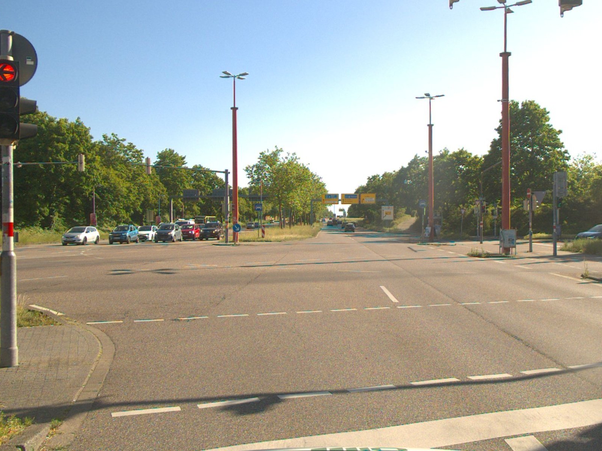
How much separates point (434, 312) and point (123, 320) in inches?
211

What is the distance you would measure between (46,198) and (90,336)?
65.4 m

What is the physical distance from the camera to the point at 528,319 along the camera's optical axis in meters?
10.1

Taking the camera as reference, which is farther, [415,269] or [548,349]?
[415,269]

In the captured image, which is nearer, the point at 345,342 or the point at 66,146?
the point at 345,342

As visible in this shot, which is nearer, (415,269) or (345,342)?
(345,342)

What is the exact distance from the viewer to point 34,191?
62138 millimetres

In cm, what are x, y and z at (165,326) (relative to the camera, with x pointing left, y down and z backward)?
(210, 149, -954)

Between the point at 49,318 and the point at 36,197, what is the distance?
57283 mm

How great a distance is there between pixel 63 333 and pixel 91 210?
243 ft

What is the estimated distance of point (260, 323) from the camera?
383 inches

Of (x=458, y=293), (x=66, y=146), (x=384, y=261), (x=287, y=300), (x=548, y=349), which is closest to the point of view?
(x=548, y=349)

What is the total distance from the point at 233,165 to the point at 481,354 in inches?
1649

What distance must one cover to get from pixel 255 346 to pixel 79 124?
210ft

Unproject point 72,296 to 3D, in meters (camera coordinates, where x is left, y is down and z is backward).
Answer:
(4.84, 1.44, -13.09)

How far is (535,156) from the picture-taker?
62.8 m

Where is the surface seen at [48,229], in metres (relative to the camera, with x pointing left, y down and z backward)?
(27.74, 0.38, -68.11)

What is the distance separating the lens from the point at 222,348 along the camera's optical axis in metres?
7.77

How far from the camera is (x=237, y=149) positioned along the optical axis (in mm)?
48195

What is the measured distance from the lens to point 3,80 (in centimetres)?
647

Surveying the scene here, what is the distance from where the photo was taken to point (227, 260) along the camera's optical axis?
25729 millimetres

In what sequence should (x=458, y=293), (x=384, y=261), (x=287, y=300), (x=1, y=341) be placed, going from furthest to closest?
(x=384, y=261), (x=458, y=293), (x=287, y=300), (x=1, y=341)

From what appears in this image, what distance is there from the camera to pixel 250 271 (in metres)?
19.6
